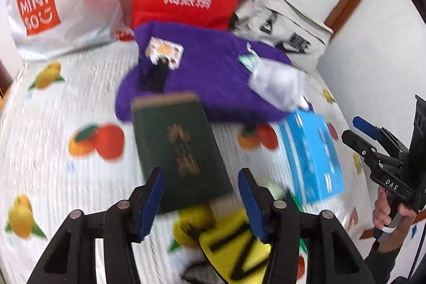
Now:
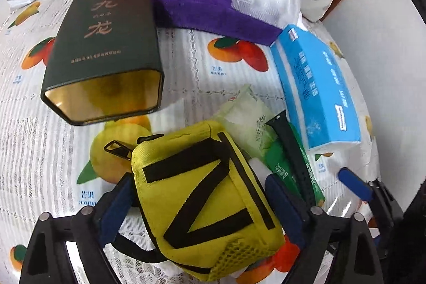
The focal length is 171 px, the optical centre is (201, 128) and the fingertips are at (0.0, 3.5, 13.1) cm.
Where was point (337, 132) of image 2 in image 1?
[325, 193]
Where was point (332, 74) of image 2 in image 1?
[325, 148]
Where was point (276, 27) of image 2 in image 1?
[285, 111]
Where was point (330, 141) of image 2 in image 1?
[320, 200]
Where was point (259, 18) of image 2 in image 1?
[272, 102]
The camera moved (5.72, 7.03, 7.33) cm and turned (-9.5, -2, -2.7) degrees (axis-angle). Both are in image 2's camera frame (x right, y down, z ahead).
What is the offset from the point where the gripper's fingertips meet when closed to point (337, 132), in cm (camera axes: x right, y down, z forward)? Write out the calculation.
Match in image 1: (325, 193)
Lens distortion: too large to triangulate
Estimated depth ≈ 12.3 cm
Right of the camera ≈ 12.8 cm
Down from the camera ≈ 0.4 cm
Offset = (right, down, depth) - fingertips = (12.8, 0.4, 12.3) - (0.0, 3.5, 13.1) = (12.8, -3.1, -0.8) cm
Between the fingers? no
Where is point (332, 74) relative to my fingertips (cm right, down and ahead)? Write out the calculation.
Match in image 1: (325, 148)
Lens distortion: too large to triangulate
Estimated depth ≈ 14.8 cm
Right of the camera ≈ 15.3 cm
Down from the camera ≈ -6.3 cm
Offset = (right, down, depth) - fingertips = (15.3, -6.3, 14.8) - (0.0, 3.5, 13.1) = (15.3, -9.8, 1.7) cm
Between the fingers? no
